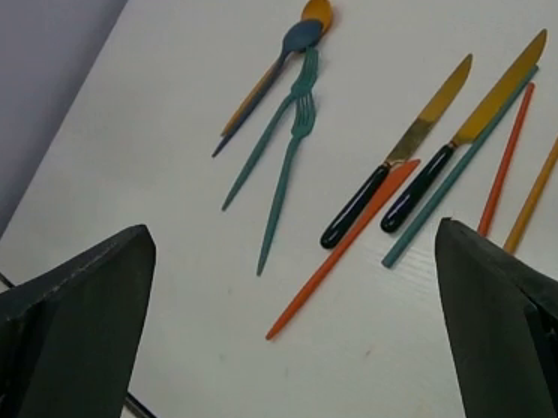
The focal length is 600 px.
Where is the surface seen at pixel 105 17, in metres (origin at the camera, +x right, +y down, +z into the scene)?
(-0.256, -0.284, 0.869)

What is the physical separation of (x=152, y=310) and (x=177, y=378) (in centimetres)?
7.9

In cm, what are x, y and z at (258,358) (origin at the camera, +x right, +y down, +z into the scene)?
(-1.6, 12.1, 49.4)

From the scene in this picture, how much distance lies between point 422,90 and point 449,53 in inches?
1.50

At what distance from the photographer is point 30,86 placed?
0.830m

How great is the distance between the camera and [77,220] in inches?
28.70

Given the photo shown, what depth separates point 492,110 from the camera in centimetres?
43.2

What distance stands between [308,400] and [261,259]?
5.04 inches

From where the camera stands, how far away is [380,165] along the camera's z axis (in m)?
0.477

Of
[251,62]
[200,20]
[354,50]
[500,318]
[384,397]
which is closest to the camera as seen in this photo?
[500,318]

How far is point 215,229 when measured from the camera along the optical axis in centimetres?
57.7

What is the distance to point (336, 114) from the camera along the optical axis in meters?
0.530

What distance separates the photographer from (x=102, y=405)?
118mm

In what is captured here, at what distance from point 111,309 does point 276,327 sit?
377 millimetres

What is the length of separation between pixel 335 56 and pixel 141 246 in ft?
1.483

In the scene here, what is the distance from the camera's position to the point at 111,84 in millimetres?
794

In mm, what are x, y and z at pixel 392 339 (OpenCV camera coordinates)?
(81, 92, 426)

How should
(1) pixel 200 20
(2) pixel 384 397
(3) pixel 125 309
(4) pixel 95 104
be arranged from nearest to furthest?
1. (3) pixel 125 309
2. (2) pixel 384 397
3. (1) pixel 200 20
4. (4) pixel 95 104

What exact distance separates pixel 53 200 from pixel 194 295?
317 mm

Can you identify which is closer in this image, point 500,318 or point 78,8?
point 500,318

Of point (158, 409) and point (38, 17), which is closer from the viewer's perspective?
point (158, 409)

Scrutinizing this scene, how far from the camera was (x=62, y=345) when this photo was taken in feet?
0.326

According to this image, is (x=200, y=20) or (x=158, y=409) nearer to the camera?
(x=158, y=409)
